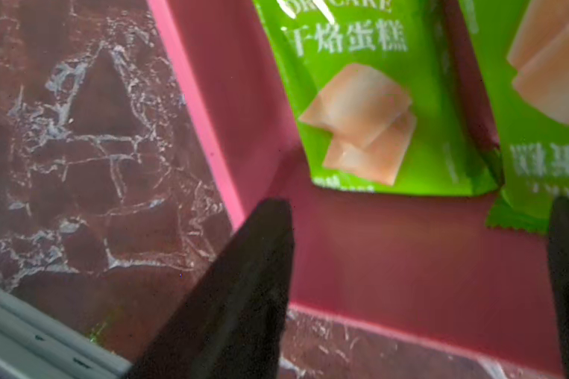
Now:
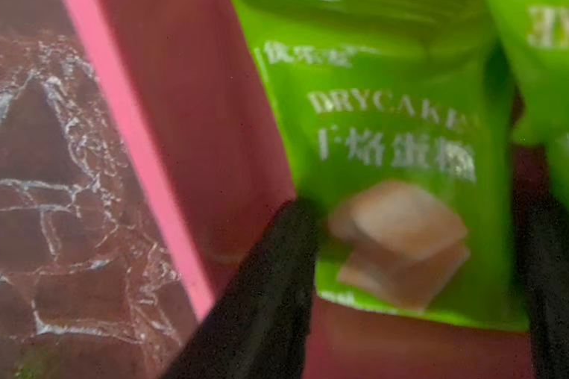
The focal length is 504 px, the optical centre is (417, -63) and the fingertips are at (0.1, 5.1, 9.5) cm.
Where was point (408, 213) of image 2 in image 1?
[364, 82]
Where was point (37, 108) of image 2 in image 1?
[106, 73]
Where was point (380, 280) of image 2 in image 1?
[357, 158]
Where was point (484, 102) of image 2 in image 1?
out of view
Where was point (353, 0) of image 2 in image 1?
out of view
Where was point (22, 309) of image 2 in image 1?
[97, 247]
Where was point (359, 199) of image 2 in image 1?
[330, 85]
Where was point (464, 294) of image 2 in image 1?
[421, 161]
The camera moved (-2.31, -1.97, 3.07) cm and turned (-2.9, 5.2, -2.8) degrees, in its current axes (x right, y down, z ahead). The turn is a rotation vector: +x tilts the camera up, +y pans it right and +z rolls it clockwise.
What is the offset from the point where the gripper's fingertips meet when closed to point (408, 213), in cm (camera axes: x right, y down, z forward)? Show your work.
Same point in image 1: (364, 82)
Lens distortion: small
Without the rotation = (364, 82) rotated by (2.9, -5.2, 2.8) degrees = (312, 53)
Shift in y = 53 - 213 = -160 px
Pixels from centre = 53 - (-63) = 116 px
Depth = (focal length * move down - pixels from centre * move ahead) / shift = (504 * (-1.97) - 116 * 3.07) / (-160) = (-992.88 - 356.12) / (-160) = -1349 / (-160) = 8.4 cm
Right of the camera ≈ -0.1 cm
Down from the camera ≈ 4.3 cm
From the fingertips = (right, down, depth) - fingertips = (-0.1, 4.3, 8.4) - (0.1, 5.1, 9.5) = (-0.2, -0.8, -1.1) cm
Between the fingers? maybe
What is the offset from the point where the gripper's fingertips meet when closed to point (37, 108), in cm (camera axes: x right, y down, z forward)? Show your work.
Same point in image 1: (106, 73)
Lens distortion: small
Without the rotation = (106, 73) rotated by (2.9, -5.2, 2.8) degrees = (37, 37)
Shift in y = 37 - 108 = -71 px
Pixels from centre = 37 - (-63) = 100 px
Depth = (focal length * move down - pixels from centre * move ahead) / shift = (504 * (-1.97) - 100 * 3.07) / (-71) = (-992.88 - 307) / (-71) = -1299.88 / (-71) = 18.3 cm
Right of the camera ≈ -13.8 cm
Down from the camera ≈ 5.8 cm
From the fingertips = (right, down, depth) - fingertips = (-13.8, 5.8, 18.3) - (0.1, 5.1, 9.5) = (-13.9, 0.7, 8.8) cm
Between the fingers? no
